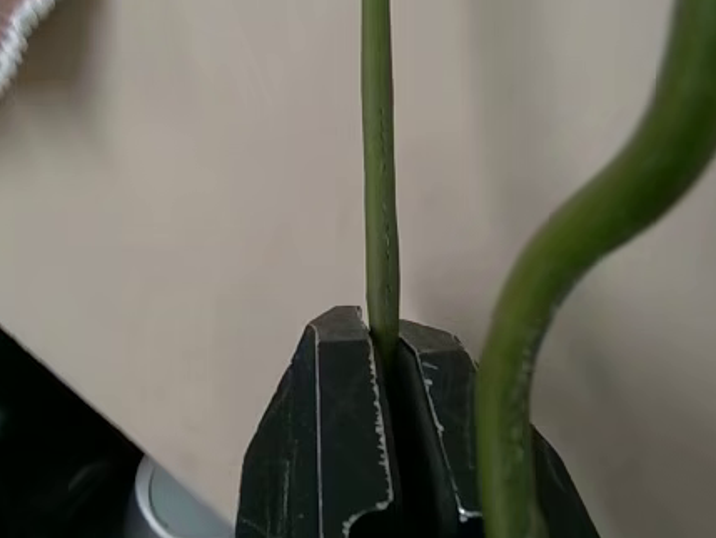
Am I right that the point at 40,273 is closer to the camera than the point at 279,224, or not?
no

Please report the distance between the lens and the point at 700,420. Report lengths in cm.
11.1

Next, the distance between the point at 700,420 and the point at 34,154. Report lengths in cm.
17.0

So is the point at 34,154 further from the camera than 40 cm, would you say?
no

